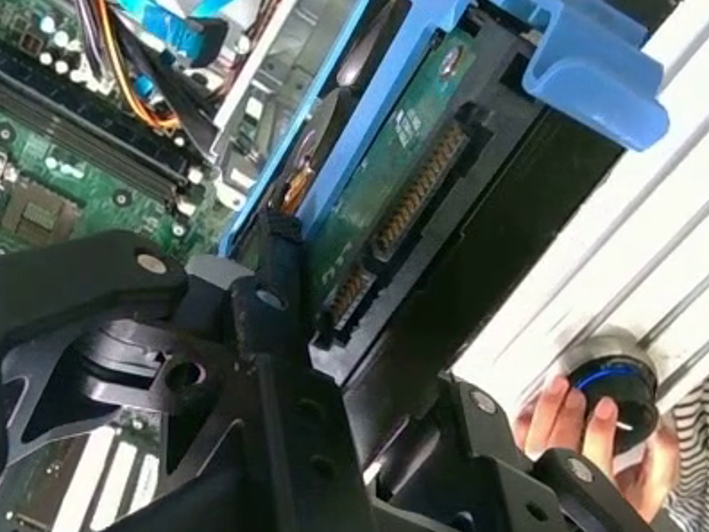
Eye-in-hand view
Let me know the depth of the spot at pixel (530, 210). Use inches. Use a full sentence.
In camera coordinates, the spot at pixel (530, 210) has a depth of 4.8 in.

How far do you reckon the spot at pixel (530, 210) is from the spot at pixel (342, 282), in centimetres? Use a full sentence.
Measured point to point, the spot at pixel (530, 210) and the spot at pixel (342, 282) are 3.5 cm apart.

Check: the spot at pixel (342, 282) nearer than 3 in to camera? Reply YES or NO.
NO

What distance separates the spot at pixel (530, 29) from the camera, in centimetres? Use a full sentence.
Along the camera's viewing axis, the spot at pixel (530, 29) is 12.0 cm out.

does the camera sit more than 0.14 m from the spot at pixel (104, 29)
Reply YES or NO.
YES

